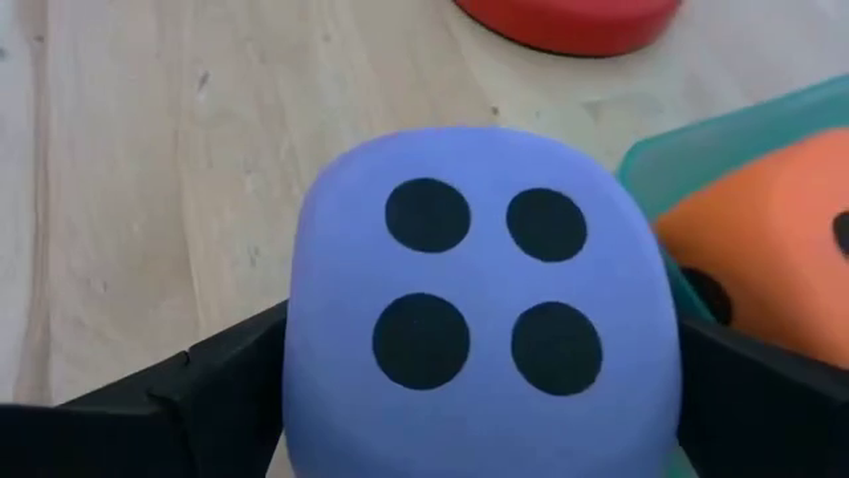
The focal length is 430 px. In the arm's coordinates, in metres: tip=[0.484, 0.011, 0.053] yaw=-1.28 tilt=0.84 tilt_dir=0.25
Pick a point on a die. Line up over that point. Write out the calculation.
Die: pixel (478, 312)
Spot straight below the gripper: (469, 315)
Error right in the image ≈ -0.002 m
Error up in the image ≈ -0.008 m
Image right, in the arm's axes = (cos(yaw), sin(yaw)) = (cos(-1.28), sin(-1.28)) = (0.287, -0.958)
Image up, in the arm's axes = (-sin(yaw), cos(yaw)) = (0.958, 0.287)
Move = error right × image right + error up × image up = -0.002 × (0.287, -0.958) + (-0.008) × (0.958, 0.287) = (-0.008, 0.000) m
Goal = tip + move = (0.484, 0.011) + (-0.008, 0.000) = (0.476, 0.011) m
Length of the move = √((-0.008)² + 0.000²) = 0.008 m
Lined up already (within 0.02 m)? 0.008 < 0.02, so yes
